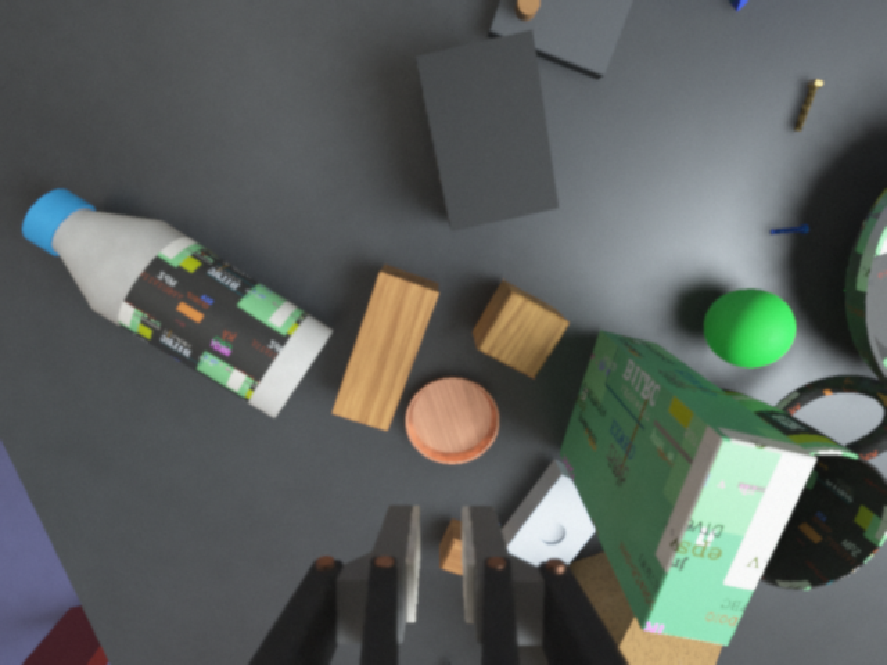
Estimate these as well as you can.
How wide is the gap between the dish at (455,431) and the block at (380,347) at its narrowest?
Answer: 8 mm
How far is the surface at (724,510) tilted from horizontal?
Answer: 0 degrees
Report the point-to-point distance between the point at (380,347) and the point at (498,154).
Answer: 113 mm
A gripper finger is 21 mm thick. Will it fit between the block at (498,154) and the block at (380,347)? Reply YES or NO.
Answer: YES
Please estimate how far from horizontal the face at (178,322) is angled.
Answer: 2 degrees
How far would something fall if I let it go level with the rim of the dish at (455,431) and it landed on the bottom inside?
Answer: 7 mm
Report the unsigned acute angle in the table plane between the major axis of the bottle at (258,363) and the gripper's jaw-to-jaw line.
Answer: 35 degrees
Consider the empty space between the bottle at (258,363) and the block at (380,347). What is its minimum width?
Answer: 14 mm
